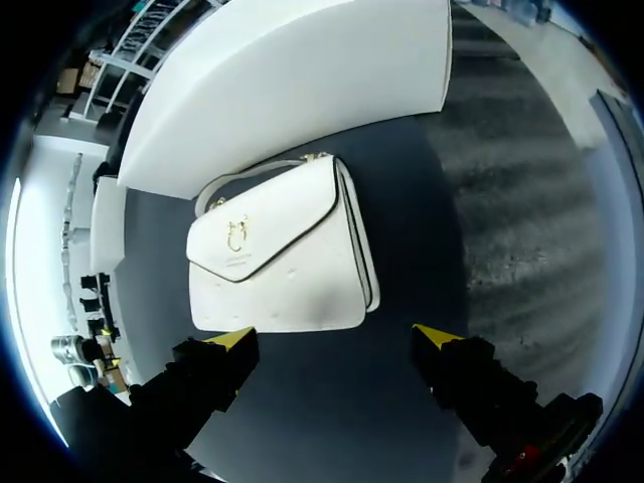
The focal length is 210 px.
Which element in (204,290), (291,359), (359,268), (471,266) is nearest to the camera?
(359,268)

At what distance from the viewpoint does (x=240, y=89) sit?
123 millimetres

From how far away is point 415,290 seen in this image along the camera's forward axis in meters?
0.178

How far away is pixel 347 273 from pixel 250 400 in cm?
28.4

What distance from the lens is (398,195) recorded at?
7.26 inches

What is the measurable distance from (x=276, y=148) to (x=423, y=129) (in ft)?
0.534

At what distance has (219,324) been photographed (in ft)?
0.593

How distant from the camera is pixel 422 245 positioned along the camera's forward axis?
0.177m

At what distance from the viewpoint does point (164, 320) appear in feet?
1.136

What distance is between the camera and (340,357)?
20.1cm

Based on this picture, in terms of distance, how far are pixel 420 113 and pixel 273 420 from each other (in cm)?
44.3

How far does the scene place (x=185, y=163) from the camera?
7.77 inches

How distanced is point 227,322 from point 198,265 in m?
0.069

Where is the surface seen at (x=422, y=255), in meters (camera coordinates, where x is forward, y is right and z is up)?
(0.177, 0.079, -0.005)

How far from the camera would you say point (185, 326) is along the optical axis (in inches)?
12.10

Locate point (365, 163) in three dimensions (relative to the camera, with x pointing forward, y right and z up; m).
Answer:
(0.195, 0.032, 0.084)

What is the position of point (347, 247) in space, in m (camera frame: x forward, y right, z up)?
(0.139, 0.010, 0.002)

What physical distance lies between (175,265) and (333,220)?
34.2cm

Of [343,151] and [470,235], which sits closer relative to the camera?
[470,235]

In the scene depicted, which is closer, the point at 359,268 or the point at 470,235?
the point at 359,268

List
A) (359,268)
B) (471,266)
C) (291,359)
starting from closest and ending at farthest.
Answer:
(359,268) → (471,266) → (291,359)

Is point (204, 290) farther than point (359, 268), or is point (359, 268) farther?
point (204, 290)

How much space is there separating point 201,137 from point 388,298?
0.245 meters
